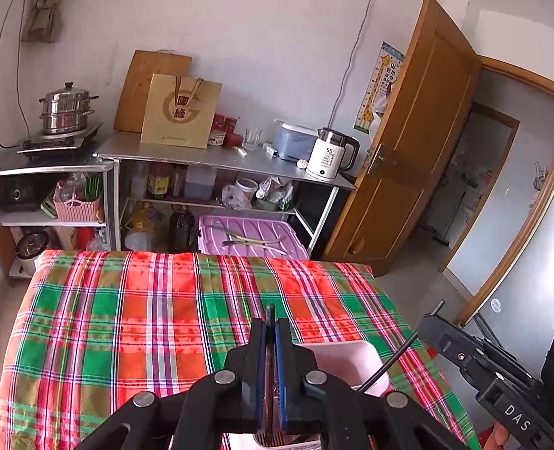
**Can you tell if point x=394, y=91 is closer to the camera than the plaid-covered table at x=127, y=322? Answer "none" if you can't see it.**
no

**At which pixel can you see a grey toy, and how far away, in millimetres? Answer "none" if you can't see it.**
none

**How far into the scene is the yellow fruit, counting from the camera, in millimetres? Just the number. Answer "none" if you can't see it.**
none

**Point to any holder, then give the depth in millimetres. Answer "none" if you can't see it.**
x=343, y=355, 262 millimetres

